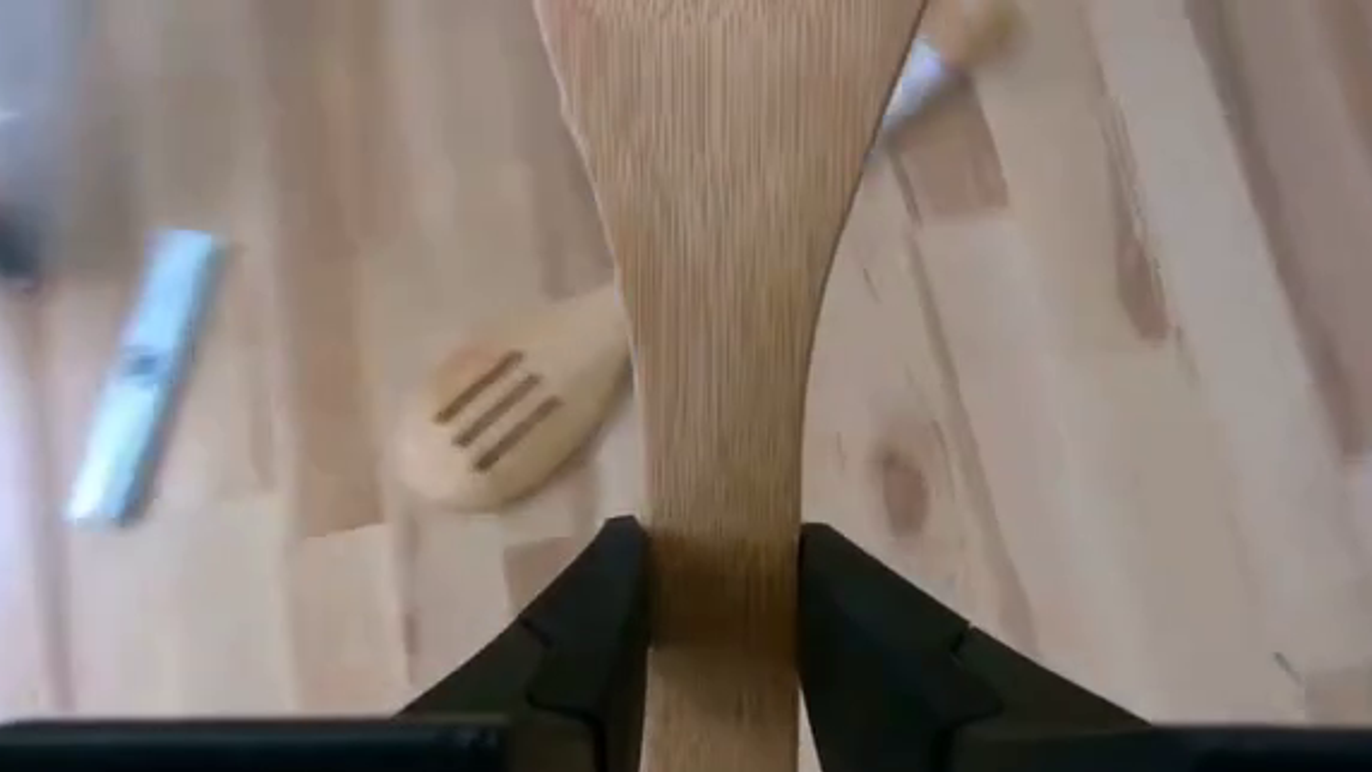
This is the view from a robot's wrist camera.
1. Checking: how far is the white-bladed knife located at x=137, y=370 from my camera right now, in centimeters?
The depth is 32 cm.
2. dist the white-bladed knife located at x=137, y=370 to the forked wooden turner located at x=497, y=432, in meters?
Looks like 0.16 m.
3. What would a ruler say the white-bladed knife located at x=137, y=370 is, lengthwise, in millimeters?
I'd put the white-bladed knife located at x=137, y=370 at 125 mm.
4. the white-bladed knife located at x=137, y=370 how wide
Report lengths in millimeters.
I'd say 30 mm.
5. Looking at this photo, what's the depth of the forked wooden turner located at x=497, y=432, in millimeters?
Its depth is about 296 mm.
